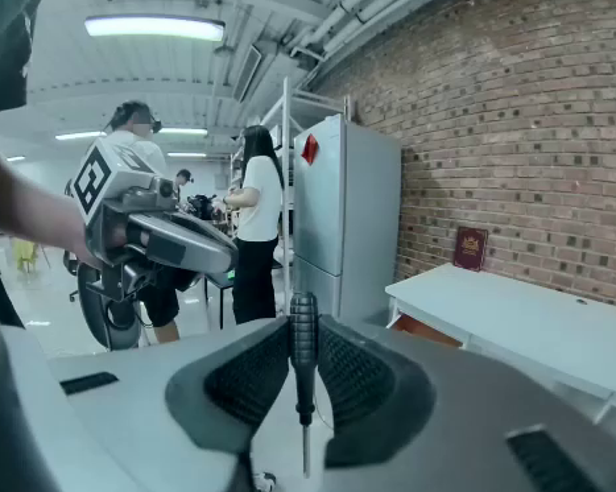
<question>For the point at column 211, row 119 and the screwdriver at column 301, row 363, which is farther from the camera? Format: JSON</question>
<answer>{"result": "point at column 211, row 119"}</answer>
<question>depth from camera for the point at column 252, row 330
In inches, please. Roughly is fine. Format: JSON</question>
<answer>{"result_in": 4}</answer>
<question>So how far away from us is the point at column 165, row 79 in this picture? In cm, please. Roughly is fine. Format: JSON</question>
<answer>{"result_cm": 197}</answer>
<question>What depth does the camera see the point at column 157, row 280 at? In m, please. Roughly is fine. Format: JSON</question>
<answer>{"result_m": 0.21}</answer>
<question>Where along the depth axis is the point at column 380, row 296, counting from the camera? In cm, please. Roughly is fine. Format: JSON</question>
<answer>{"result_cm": 135}</answer>
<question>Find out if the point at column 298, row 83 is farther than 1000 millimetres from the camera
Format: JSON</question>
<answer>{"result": true}</answer>
